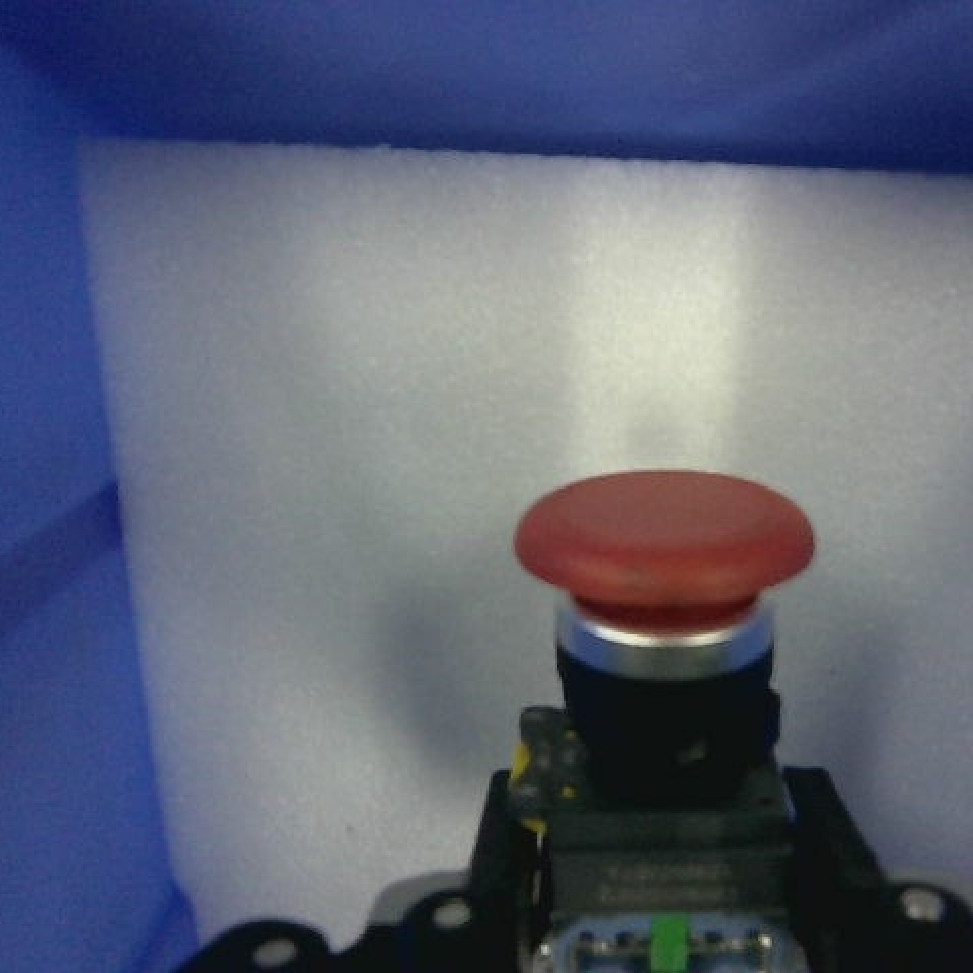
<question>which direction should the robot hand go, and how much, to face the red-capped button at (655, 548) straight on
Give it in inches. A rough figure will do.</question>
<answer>Left: 0 in; up: 2 in</answer>
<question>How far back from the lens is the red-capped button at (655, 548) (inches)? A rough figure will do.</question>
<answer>5 in</answer>
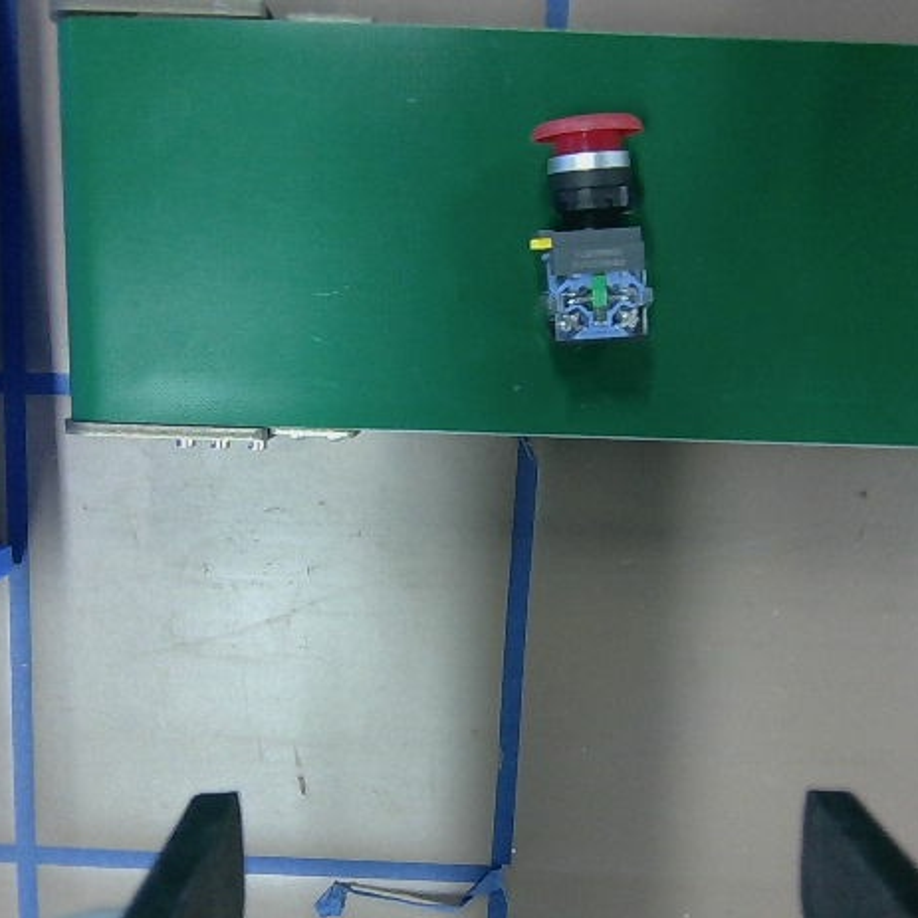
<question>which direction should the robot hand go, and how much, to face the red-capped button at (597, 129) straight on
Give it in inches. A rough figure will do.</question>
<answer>Right: 1 in; up: 7 in</answer>
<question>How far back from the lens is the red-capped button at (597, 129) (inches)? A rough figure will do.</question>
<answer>13 in</answer>
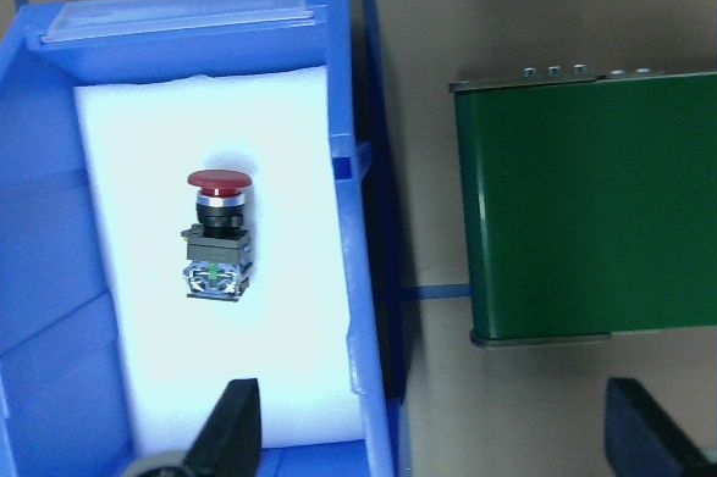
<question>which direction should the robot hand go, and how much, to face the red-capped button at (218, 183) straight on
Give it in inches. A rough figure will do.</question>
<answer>Left: 5 in; up: 1 in</answer>
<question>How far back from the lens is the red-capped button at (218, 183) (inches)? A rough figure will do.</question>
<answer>14 in</answer>
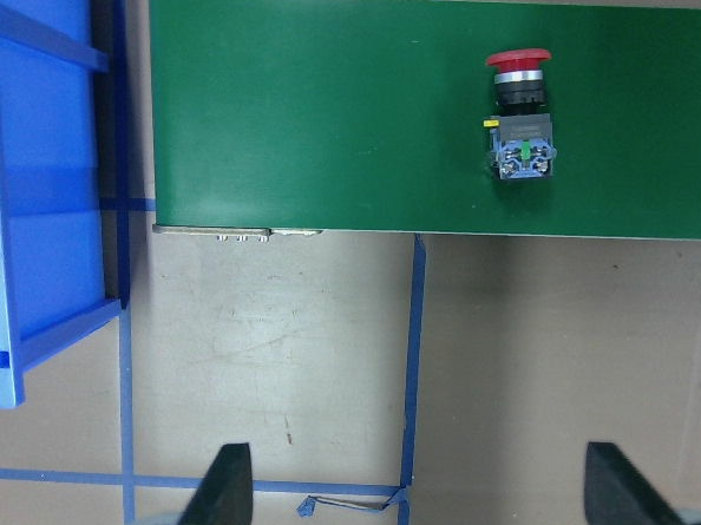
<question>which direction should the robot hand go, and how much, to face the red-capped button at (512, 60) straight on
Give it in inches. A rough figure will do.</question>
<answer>Right: 3 in; up: 6 in</answer>
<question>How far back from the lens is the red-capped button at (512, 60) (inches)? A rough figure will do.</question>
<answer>14 in</answer>
